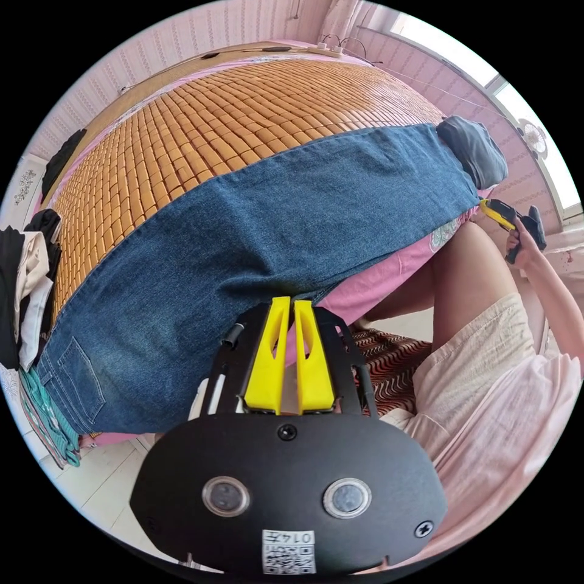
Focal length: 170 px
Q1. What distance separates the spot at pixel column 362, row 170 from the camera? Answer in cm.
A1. 26.6 centimetres.

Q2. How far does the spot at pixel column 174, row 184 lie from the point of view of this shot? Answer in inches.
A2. 9.6 inches.

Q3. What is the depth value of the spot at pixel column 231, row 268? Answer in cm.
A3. 23.0 centimetres.

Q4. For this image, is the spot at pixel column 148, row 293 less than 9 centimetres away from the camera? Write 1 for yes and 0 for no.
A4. 0

